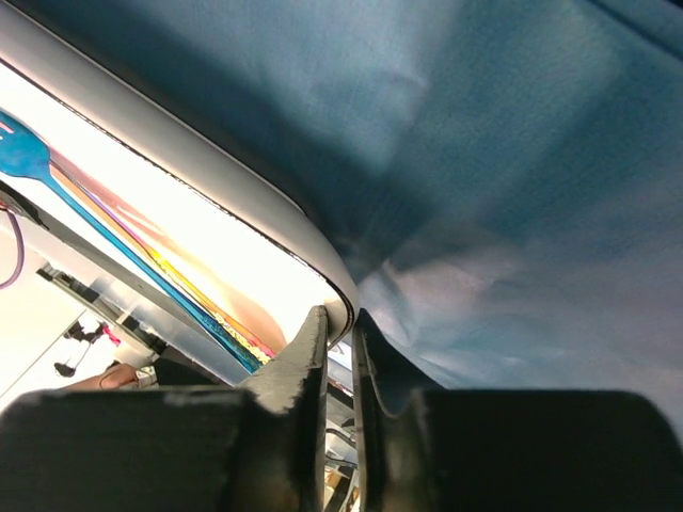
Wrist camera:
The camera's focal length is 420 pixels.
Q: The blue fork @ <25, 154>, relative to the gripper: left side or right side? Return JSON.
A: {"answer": "left"}
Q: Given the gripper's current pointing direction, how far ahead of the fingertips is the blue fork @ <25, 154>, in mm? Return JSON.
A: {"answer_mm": 86}
